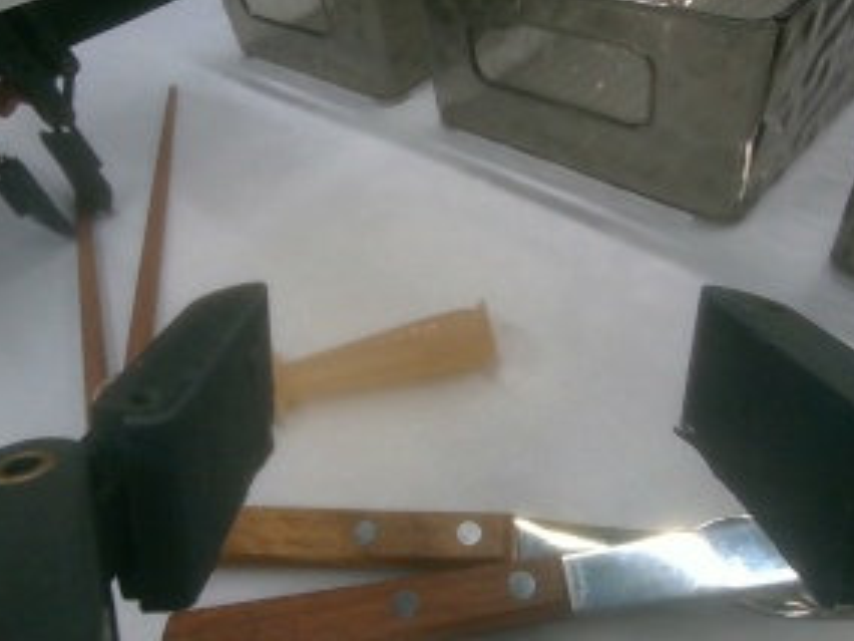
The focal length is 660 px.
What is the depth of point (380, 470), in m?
0.190
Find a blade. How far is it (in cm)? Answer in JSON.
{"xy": [720, 558], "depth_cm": 14.2}
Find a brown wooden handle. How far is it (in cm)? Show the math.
Location: (281, 537)
Opposite edges: (369, 568), (370, 514)
Apparent size = √((370 − 369)² + (568 − 514)²) = 54 px
Real size ≈ 1.3 cm
Depth = focal length × real size ÷ apparent size = 660 × 1.3 ÷ 54 = 15.9 cm
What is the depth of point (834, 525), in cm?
6.9
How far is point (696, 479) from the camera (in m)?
0.171
